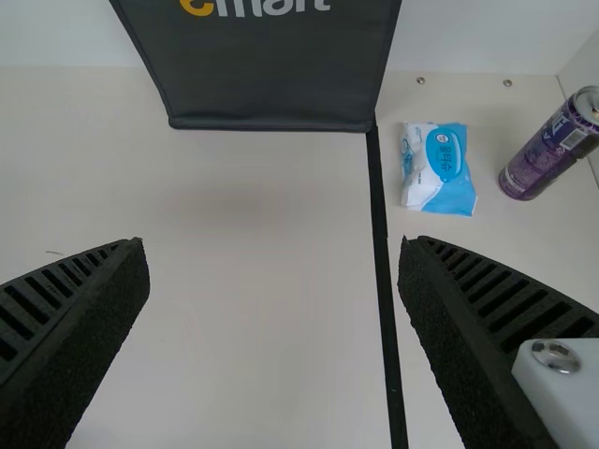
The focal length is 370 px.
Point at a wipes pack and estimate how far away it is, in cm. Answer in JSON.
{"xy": [437, 182], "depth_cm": 44.8}
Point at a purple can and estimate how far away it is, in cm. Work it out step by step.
Position in the image: (568, 136)
Edge pixels: (541, 129), (574, 162)
Span in the image = √((574 - 541)² + (162 - 129)²) = 47 px
Actual span ≈ 5.1 cm
Depth = focal length × actual span / span in the image = 370 × 5.1 / 47 = 40.1 cm
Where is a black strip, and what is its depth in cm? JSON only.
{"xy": [375, 172], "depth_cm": 51.5}
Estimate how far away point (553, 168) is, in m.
0.425
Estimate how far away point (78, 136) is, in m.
0.535
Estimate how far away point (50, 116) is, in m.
0.550
